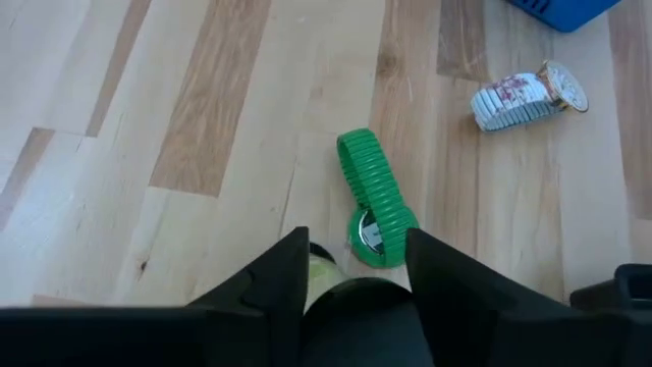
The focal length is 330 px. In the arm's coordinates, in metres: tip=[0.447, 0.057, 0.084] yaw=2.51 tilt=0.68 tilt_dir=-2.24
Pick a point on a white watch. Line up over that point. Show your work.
White watch: pixel (525, 94)
Spot straight below the gripper: (339, 266)
Gap right in the picture ~ 0.108 m
Gap up in the picture ~ 0.096 m
Picture right, in the arm's axes = (cos(yaw), sin(yaw)) = (cos(2.51), sin(2.51)) = (-0.807, 0.590)
Picture up, in the arm's axes = (-sin(yaw), cos(yaw)) = (-0.590, -0.807)
Move = gap right * picture right + gap up * picture up = 0.108 * (-0.807, 0.590) + 0.096 * (-0.590, -0.807) = (-0.144, -0.014) m
Target = tip + move = (0.447, 0.057) + (-0.144, -0.014) = (0.303, 0.043) m
Length of the move = sqrt((-0.144)**2 + (-0.014)**2) = 0.145 m
Lined up already (within 0.02 m)? 0.145 >= 0.02, so no
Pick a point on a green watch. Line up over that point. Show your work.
Green watch: pixel (372, 194)
Spot straight below the gripper: (339, 266)
Gap right in the picture ~ 0.015 m
Gap up in the picture ~ 0.035 m
Picture right, in the arm's axes = (cos(yaw), sin(yaw)) = (cos(2.51), sin(2.51)) = (-0.807, 0.590)
Picture up, in the arm's axes = (-sin(yaw), cos(yaw)) = (-0.590, -0.807)
Move = gap right * picture right + gap up * picture up = 0.015 * (-0.807, 0.590) + 0.035 * (-0.590, -0.807) = (-0.033, -0.019) m
Target = tip + move = (0.447, 0.057) + (-0.033, -0.019) = (0.414, 0.038) m
Length of the move = sqrt((-0.033)**2 + (-0.019)**2) = 0.038 m
Lined up already (within 0.02 m)? 0.038 >= 0.02, so no
